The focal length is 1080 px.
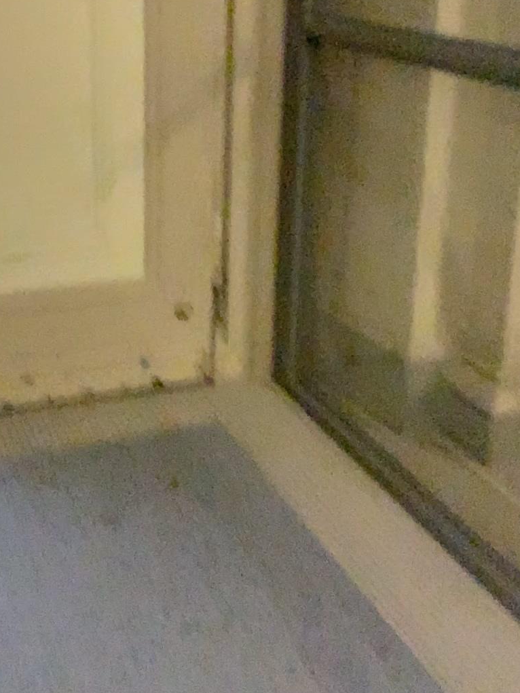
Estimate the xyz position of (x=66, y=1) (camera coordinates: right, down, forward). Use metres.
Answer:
(-0.52, -0.93, 2.83)

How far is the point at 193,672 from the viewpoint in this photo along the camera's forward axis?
88.7 inches

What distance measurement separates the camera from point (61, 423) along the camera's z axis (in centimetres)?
320

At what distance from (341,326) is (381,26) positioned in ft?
2.98

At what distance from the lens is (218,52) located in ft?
10.1

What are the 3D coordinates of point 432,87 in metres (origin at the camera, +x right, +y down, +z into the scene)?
(0.47, -0.70, 2.92)

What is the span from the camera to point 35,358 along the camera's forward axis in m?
3.15

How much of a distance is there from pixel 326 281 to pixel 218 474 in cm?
69

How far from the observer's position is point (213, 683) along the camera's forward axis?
223 cm

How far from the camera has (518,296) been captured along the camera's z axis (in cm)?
296

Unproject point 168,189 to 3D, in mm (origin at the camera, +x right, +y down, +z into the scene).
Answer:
(-269, -458, 3131)

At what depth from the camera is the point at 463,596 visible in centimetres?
255

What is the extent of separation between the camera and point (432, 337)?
10.3 feet

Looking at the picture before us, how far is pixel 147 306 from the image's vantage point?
3.23 metres

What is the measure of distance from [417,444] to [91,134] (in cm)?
129
